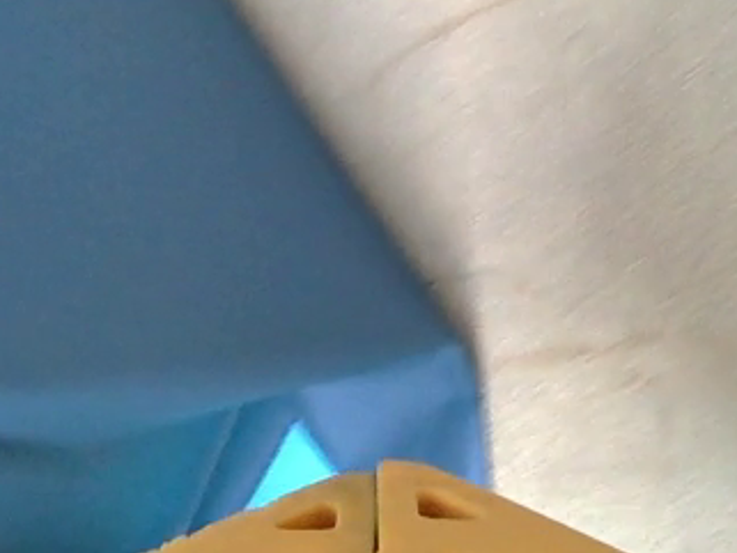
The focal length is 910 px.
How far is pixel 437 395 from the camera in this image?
0.429 ft

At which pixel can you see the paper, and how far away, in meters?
(40, 99), 0.115 meters

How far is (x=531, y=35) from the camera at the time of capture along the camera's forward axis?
0.344ft

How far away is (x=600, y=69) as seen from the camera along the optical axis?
9.9 centimetres

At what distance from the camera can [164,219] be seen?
0.114m

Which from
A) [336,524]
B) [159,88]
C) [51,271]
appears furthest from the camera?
[159,88]

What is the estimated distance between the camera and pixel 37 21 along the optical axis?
0.399 ft

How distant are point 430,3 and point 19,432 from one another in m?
0.072

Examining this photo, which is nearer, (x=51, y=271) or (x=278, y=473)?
(x=51, y=271)

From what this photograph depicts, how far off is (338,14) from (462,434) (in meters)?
0.064

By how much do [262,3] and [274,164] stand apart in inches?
1.36

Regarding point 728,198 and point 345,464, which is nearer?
point 728,198

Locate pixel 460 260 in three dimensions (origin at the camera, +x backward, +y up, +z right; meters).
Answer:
(-0.126, 0.002, 0.013)

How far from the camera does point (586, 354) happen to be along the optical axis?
0.370ft

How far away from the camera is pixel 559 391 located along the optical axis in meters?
0.118

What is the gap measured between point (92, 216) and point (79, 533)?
0.205 ft

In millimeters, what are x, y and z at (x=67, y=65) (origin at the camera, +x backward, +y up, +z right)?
(-120, 29, -41)

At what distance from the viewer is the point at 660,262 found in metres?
0.100
